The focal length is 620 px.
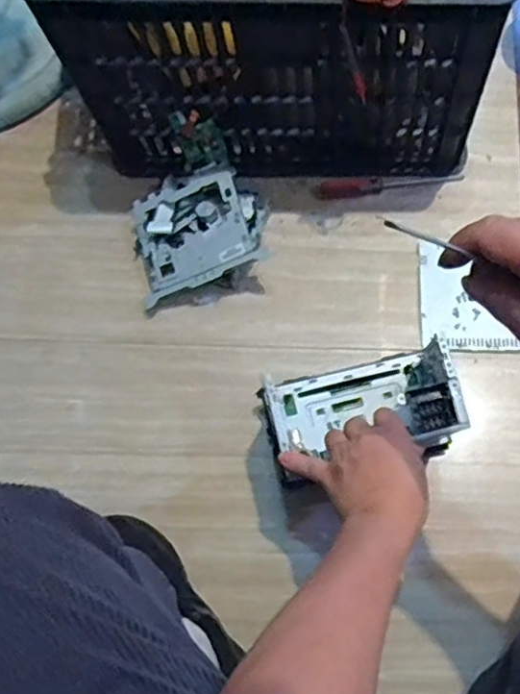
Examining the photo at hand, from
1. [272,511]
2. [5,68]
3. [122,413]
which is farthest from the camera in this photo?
[5,68]

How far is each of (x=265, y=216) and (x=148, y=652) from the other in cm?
63.6

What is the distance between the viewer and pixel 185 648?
14.00 inches

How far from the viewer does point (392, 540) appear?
431 millimetres

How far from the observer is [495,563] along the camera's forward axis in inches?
26.88

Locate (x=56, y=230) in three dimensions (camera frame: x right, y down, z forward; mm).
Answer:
(-268, -154, 927)

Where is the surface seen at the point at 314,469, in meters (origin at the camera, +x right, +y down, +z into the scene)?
(0.050, 0.109, 0.545)

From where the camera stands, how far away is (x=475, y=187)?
88.3cm

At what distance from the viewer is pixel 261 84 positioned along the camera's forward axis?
0.759 m

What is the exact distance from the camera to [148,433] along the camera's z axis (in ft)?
2.643

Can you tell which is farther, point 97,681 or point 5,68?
point 5,68

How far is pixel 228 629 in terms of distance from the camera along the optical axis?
69.4 centimetres

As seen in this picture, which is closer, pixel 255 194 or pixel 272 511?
pixel 272 511

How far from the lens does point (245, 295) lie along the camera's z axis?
84.9 centimetres

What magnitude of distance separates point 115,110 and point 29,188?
21.4cm

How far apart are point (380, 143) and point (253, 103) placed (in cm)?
17.4

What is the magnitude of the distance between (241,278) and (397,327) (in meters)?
0.218

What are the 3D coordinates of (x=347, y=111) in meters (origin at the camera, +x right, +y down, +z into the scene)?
(0.111, -0.284, 0.778)

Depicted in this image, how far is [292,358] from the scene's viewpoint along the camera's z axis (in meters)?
0.806

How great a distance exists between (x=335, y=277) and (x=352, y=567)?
495mm

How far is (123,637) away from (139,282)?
1.997ft

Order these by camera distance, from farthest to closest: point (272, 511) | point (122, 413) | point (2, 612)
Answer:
point (122, 413) > point (272, 511) > point (2, 612)
